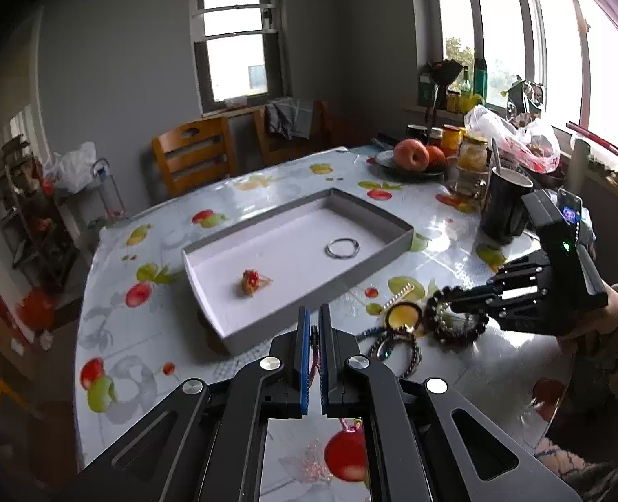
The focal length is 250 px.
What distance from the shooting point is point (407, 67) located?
91.0 cm

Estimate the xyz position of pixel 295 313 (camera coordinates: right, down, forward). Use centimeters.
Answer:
(-1.4, 6.6, 26.2)

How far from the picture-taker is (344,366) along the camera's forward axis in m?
0.072

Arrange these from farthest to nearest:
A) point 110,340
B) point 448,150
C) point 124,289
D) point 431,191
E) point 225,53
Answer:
1. point 225,53
2. point 448,150
3. point 431,191
4. point 124,289
5. point 110,340

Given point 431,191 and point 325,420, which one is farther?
point 431,191

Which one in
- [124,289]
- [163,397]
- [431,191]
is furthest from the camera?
[431,191]

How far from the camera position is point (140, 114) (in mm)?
928

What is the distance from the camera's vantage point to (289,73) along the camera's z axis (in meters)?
1.212

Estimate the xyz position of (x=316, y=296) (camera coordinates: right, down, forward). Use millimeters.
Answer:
(9, 50, 271)

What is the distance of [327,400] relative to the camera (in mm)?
61

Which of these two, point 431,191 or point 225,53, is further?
point 225,53

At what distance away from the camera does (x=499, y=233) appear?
348mm

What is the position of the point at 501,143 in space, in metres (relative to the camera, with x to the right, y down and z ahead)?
(0.456, -0.259, 0.426)

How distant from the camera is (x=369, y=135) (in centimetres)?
134.9

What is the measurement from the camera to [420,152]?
53.2 centimetres

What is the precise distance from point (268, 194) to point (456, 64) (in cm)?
101.5

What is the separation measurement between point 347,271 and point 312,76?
4.800ft

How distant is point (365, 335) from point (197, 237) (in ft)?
1.143

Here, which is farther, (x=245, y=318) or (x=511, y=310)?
(x=245, y=318)

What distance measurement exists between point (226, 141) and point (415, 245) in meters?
1.164

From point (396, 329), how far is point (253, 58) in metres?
1.591

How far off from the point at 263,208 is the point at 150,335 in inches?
13.00

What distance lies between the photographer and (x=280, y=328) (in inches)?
10.29
